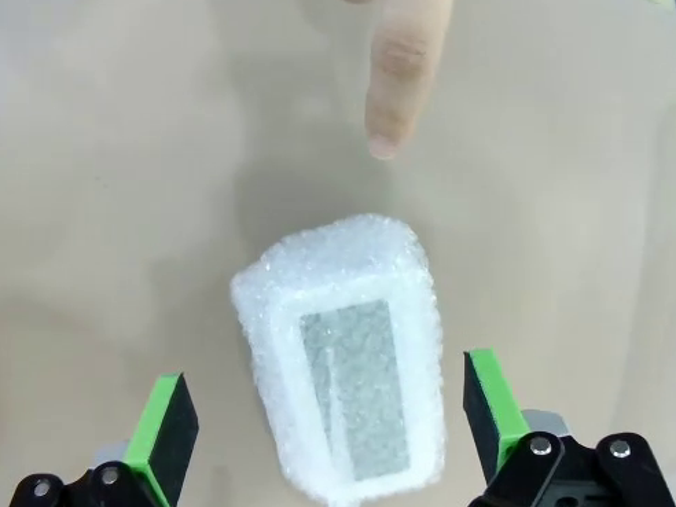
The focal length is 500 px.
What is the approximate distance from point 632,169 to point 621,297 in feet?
0.308

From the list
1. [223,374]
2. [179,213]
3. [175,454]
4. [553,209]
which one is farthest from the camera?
[553,209]

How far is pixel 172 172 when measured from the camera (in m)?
0.260

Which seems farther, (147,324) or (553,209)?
(553,209)

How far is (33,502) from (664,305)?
41.7 centimetres

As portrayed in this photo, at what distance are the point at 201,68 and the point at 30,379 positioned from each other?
216 millimetres

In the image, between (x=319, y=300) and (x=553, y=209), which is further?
(x=553, y=209)

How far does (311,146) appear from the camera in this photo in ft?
0.892

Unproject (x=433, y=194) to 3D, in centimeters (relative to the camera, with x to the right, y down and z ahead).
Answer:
(5.6, -3.5, 29.0)

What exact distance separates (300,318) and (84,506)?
139mm

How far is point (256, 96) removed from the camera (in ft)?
0.858

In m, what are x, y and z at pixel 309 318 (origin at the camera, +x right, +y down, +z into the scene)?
(-0.012, 0.028, 0.218)

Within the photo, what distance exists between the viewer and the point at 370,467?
0.251 metres

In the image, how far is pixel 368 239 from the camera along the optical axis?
0.226m

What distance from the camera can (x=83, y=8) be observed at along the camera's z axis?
9.19 inches

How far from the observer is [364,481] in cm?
25.3

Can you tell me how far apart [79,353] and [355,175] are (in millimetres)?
195

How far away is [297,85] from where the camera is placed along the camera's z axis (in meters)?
0.265

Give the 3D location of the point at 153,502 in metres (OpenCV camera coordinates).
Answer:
(-0.035, 0.048, 0.083)

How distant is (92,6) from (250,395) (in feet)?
0.811

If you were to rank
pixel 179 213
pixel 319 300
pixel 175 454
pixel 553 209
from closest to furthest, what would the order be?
pixel 175 454 < pixel 319 300 < pixel 179 213 < pixel 553 209

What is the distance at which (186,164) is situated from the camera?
0.261 metres

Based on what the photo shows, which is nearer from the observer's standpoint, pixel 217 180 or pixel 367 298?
pixel 367 298
